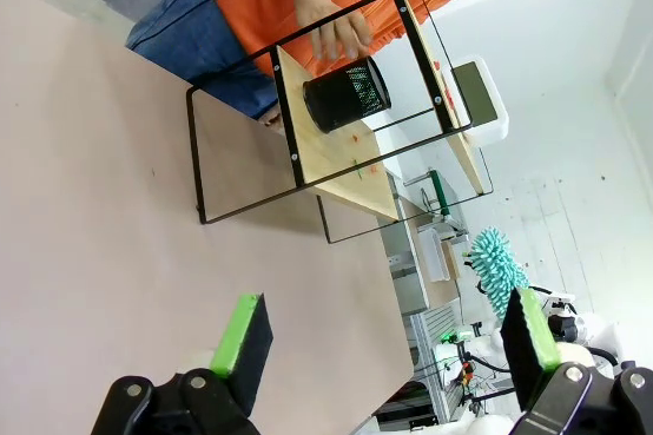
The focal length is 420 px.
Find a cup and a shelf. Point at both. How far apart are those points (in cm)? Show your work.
Cup: pixel (345, 94), depth ≈ 60.3 cm
Shelf: pixel (309, 146), depth ≈ 55.7 cm
Difference in the image plane ≈ 9.5 cm
Depth difference = 60.3 - 55.7 = 4.6 cm
Total distance = √(difference in the image plane² + depth difference²) = √(9.5² + 4.6²) = 10.6 cm
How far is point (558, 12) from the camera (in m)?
3.02
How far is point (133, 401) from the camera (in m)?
0.09
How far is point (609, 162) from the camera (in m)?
3.62
